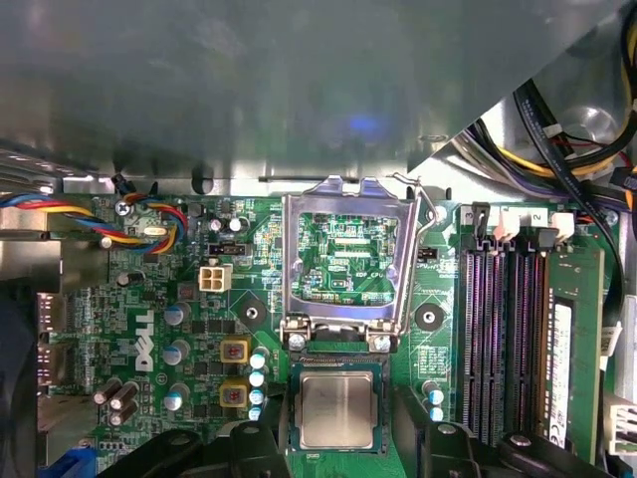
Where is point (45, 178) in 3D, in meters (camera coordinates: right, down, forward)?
(-0.119, -0.028, 0.170)

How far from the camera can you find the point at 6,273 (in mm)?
139

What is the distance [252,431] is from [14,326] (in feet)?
0.245

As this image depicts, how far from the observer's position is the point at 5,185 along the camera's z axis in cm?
14.4

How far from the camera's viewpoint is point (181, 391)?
16.8cm

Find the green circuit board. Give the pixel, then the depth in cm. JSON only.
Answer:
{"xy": [442, 289], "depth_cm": 16.8}

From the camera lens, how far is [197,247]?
169 millimetres

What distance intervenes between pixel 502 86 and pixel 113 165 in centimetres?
13.6

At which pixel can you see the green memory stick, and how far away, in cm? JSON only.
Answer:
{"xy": [582, 329], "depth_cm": 13.5}

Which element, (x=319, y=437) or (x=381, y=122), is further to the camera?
(x=319, y=437)

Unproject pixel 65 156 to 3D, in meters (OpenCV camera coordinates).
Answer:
(-0.086, -0.029, 0.132)

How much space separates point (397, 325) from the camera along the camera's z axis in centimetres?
16.3

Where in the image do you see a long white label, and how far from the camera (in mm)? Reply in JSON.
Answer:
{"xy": [561, 374], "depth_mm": 145}

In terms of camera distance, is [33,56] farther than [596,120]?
No

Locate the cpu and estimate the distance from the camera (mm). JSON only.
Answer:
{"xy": [336, 410], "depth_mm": 162}

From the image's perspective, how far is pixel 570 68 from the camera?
0.574ft

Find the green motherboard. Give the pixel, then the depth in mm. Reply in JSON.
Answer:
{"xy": [150, 298], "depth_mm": 169}

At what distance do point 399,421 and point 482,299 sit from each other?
0.204 ft

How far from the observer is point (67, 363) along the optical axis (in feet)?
0.549

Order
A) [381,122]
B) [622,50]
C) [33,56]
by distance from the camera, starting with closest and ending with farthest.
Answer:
[33,56] < [381,122] < [622,50]

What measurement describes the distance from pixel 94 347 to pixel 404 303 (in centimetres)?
13.5

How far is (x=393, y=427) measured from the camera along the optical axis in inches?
5.74
